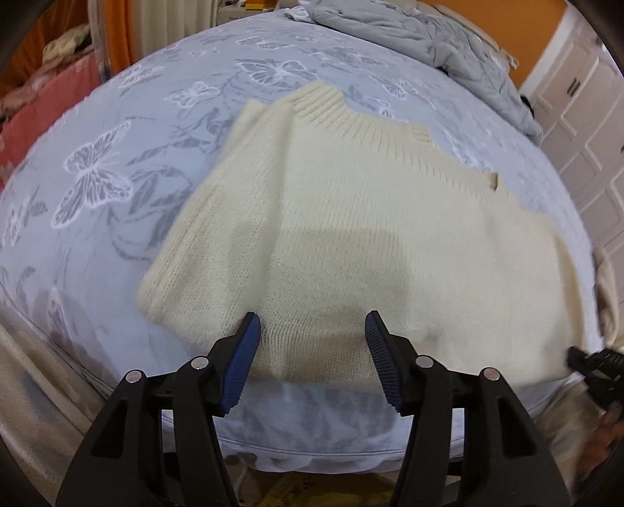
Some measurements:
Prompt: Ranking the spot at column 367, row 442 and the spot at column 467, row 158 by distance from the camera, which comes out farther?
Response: The spot at column 467, row 158

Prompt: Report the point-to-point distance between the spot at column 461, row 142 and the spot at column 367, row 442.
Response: 44 centimeters

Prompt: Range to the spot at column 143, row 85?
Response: 22 centimeters

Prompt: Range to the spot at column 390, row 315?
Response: 13 centimeters

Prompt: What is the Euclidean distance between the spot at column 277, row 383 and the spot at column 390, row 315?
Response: 8 centimeters

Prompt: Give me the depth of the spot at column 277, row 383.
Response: 12 centimeters

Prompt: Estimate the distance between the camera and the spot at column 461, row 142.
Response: 33 centimeters

